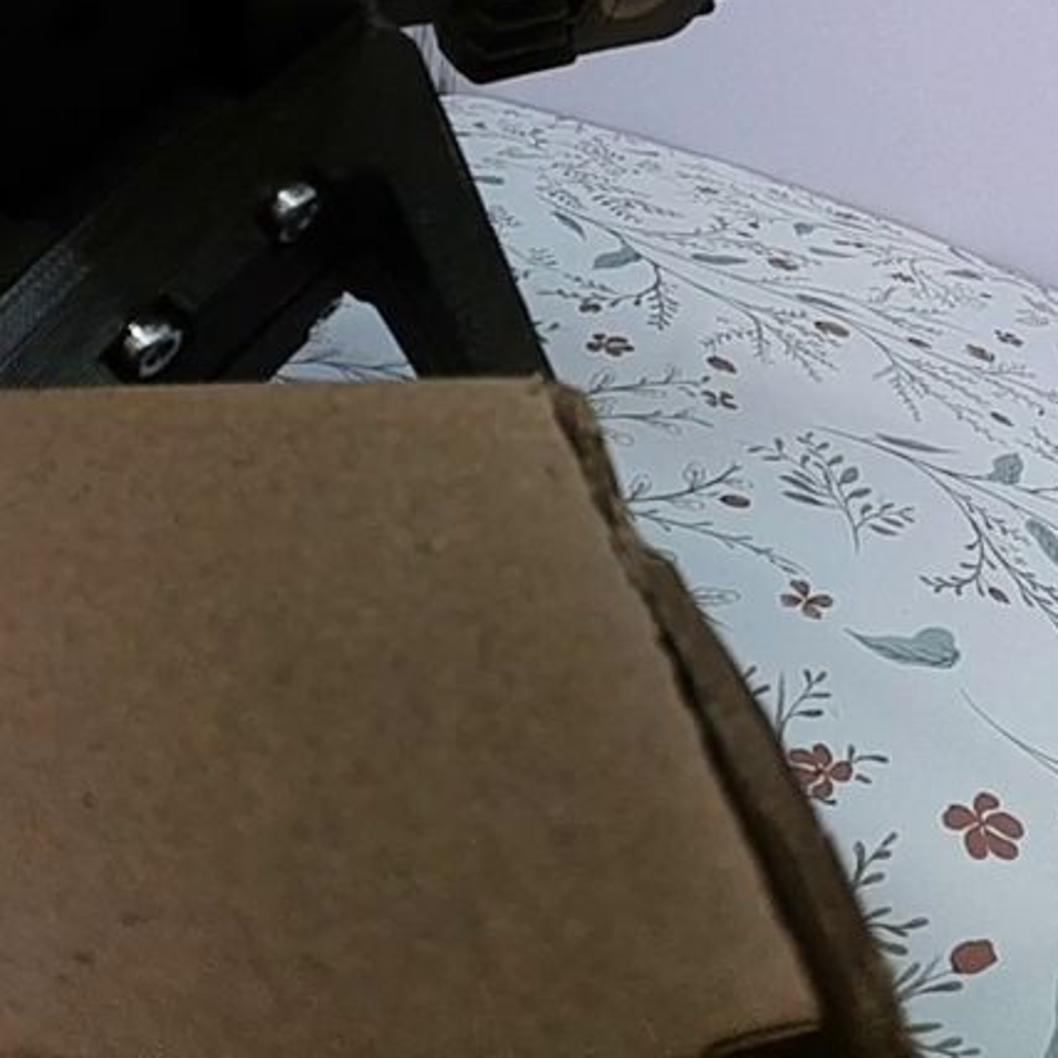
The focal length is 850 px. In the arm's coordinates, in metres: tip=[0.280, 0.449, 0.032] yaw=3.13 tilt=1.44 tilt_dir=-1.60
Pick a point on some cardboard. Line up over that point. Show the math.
Cardboard: at (283, 588)
Spot straight below the gripper: (528, 977)
Offset right in the picture ≈ -0.023 m
Offset up in the picture ≈ -0.013 m (as if seen from straight overhead; perspective puts the point's pixel above the landing spot)
Picture right, in the arm's axes = (cos(yaw), sin(yaw)) = (cos(3.13), sin(3.13)) = (-1.000, 0.012)
Picture up, in the arm's axes = (-sin(yaw), cos(yaw)) = (-0.012, -1.000)
Move = offset right × picture right + offset up × picture up = -0.023 × (-1.000, 0.012) + (-0.013) × (-0.012, -1.000) = (0.023, 0.013) m
Goal = tip + move = (0.280, 0.449) + (0.023, 0.013) = (0.303, 0.462) m
Distance to move = √(0.023² + 0.013²) = 0.026 m
Lined up already (within 0.02 m)? 0.026 ≥ 0.02, so no
